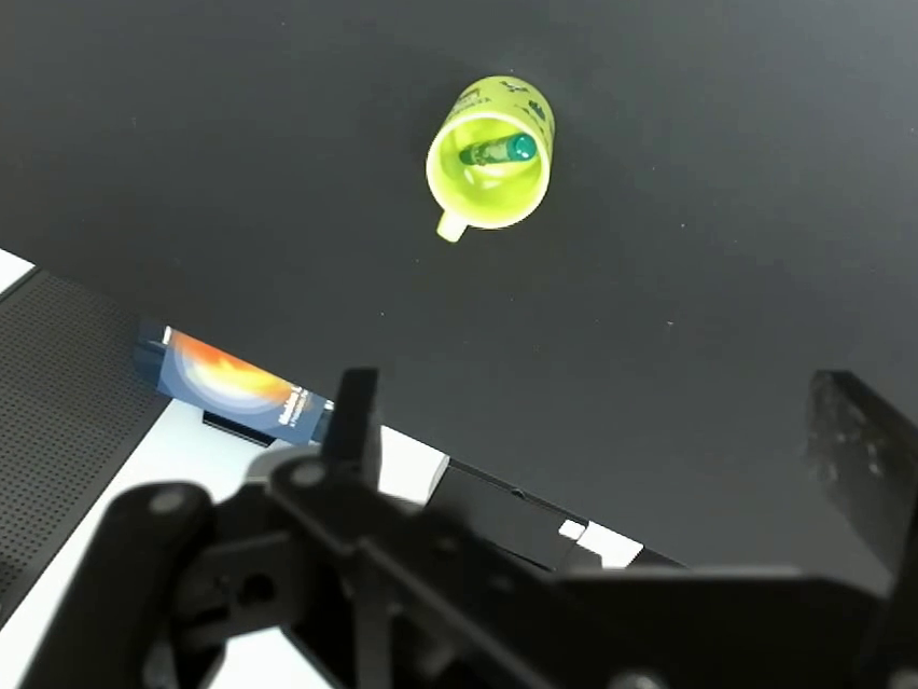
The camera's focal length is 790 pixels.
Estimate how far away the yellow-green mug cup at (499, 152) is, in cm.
56.1
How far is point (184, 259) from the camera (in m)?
0.753
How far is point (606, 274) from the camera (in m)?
0.690
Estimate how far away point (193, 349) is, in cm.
110.7
